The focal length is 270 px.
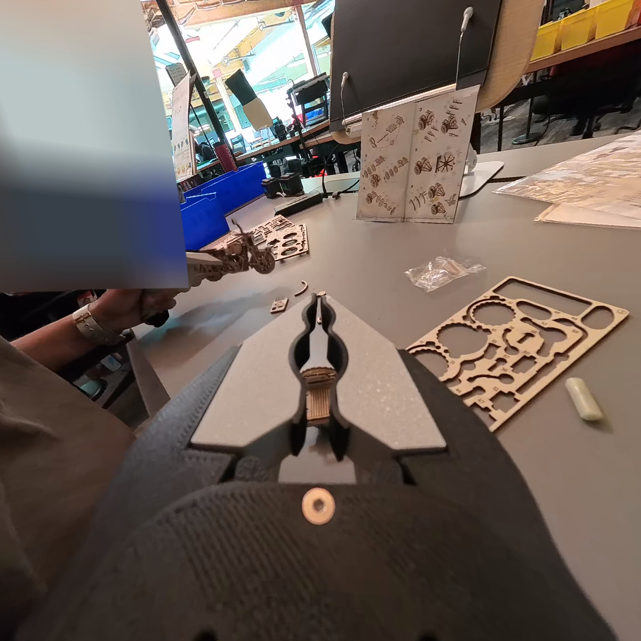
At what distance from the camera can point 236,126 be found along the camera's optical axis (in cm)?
474.8

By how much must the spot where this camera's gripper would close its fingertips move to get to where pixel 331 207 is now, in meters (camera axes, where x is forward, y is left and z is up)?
(0.504, -0.026, 0.262)

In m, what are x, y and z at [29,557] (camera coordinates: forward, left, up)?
(0.167, 0.180, -0.147)

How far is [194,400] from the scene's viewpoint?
7.5 centimetres

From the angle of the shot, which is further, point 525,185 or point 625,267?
point 525,185

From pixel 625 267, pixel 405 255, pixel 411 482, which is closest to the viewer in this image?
pixel 411 482

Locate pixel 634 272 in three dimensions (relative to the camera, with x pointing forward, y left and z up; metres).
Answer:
(0.231, -0.270, 0.041)

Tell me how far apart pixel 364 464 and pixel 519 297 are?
25.6cm

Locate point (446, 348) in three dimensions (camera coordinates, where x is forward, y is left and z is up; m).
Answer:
(0.229, -0.107, -0.024)

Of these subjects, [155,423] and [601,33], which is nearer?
[155,423]

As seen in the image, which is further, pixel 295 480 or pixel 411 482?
pixel 295 480

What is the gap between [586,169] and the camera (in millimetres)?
393

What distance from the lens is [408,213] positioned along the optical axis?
44.8 centimetres

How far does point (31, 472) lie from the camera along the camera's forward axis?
200 mm

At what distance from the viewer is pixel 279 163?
307.6cm

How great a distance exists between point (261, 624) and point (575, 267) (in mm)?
344

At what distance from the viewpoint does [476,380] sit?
20.0 centimetres

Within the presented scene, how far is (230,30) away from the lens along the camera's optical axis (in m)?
4.988

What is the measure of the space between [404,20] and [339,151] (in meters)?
2.214

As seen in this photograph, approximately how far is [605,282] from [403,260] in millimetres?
195

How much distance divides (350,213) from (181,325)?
1.307 feet

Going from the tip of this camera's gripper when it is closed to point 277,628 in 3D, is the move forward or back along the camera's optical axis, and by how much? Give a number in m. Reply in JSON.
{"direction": "back", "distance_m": 0.115}

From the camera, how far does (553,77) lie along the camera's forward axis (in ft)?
4.694

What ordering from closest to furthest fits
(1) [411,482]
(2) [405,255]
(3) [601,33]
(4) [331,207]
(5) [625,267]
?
(1) [411,482], (5) [625,267], (2) [405,255], (4) [331,207], (3) [601,33]

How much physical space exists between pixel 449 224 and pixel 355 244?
143mm

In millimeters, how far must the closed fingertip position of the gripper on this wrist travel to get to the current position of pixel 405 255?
260

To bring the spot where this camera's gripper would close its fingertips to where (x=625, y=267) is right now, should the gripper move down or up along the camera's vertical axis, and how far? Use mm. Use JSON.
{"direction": "up", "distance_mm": 33}
